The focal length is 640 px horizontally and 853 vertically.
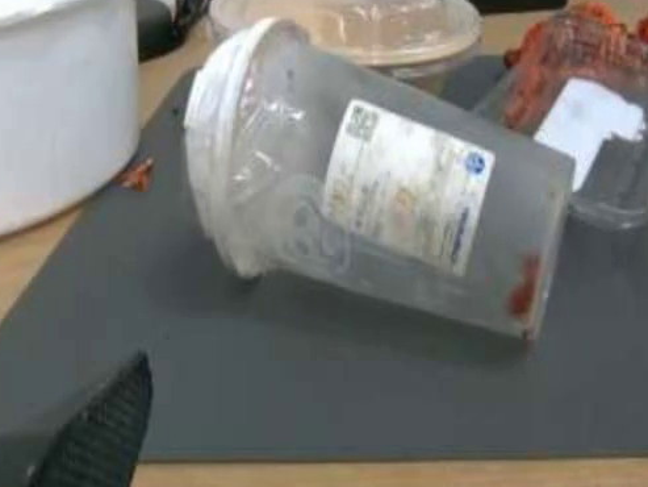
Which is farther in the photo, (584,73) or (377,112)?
(584,73)

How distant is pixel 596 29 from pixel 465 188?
270 mm

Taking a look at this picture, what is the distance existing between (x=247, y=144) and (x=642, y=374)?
0.17 m

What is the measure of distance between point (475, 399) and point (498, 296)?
0.03 meters

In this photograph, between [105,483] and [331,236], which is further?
[331,236]

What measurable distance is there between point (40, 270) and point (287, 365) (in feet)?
0.50

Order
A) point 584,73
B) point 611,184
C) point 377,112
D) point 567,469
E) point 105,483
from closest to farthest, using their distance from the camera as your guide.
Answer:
1. point 105,483
2. point 567,469
3. point 377,112
4. point 611,184
5. point 584,73

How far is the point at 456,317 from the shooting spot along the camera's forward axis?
0.26 m

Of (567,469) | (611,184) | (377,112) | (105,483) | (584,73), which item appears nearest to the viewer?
(105,483)

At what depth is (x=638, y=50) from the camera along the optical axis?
0.43 m

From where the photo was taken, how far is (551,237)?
0.753ft

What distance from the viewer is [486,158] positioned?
23.9cm

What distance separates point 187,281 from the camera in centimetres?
31.7

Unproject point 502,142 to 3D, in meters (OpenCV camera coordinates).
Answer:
(0.068, -0.028, 0.244)

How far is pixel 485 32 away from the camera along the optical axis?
2.071ft

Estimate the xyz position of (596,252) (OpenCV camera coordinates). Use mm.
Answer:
(132, 3, 307)

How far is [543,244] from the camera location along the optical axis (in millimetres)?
229

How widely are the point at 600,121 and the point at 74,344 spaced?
0.30 m

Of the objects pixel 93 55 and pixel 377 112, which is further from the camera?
pixel 93 55

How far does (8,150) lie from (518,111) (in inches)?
11.12

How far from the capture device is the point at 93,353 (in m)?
0.28

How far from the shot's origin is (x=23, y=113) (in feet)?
1.13

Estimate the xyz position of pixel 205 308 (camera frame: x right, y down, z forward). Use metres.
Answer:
(-0.054, 0.023, 0.298)
